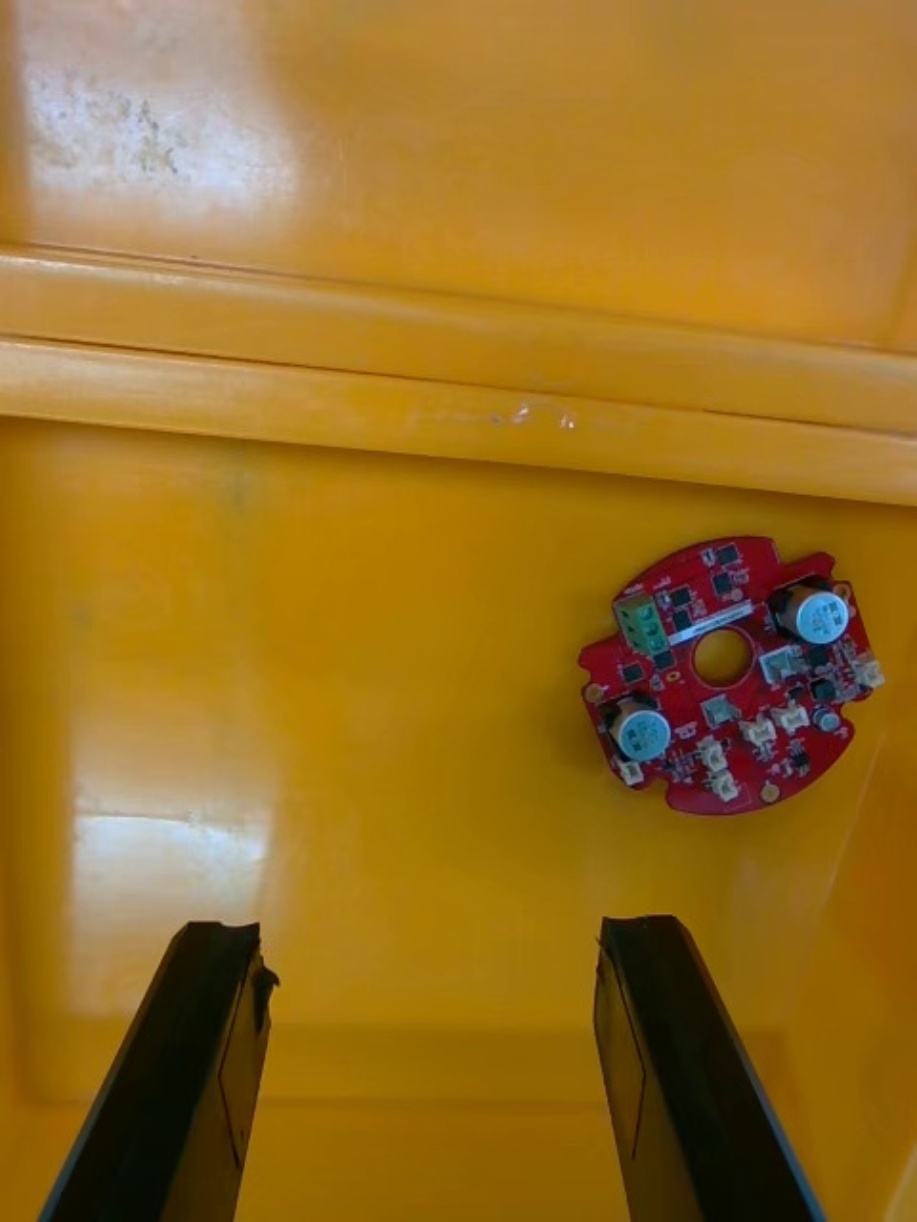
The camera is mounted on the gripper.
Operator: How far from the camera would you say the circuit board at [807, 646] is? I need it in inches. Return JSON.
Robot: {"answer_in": 9.1}
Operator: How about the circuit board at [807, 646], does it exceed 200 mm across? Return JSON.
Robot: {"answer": false}
